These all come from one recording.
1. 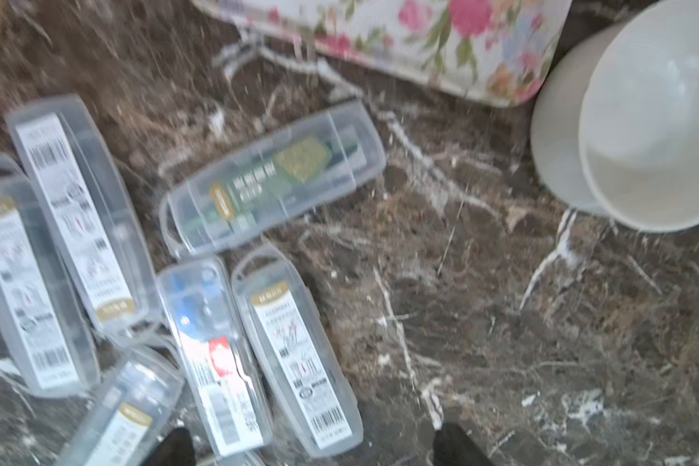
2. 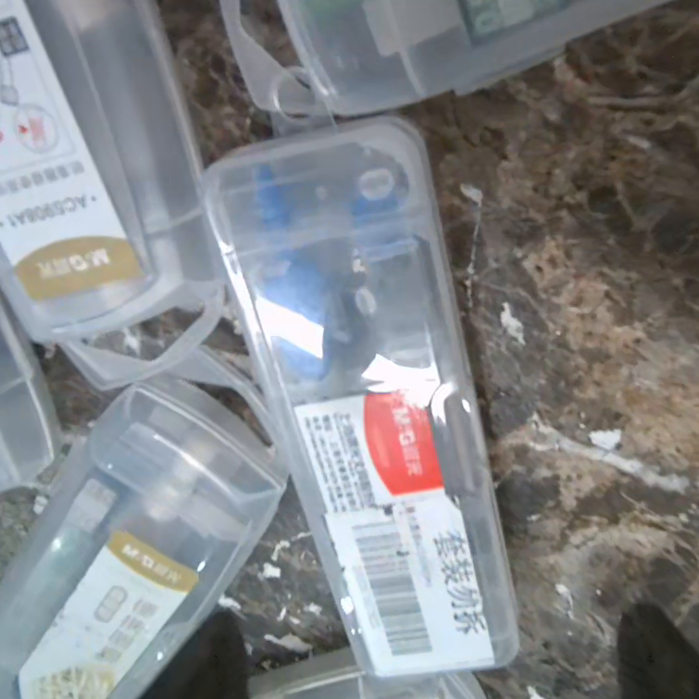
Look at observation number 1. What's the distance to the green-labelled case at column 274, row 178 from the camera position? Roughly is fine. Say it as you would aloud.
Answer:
twenty-one centimetres
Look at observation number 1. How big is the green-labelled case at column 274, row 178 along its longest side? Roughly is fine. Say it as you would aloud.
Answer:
fourteen centimetres
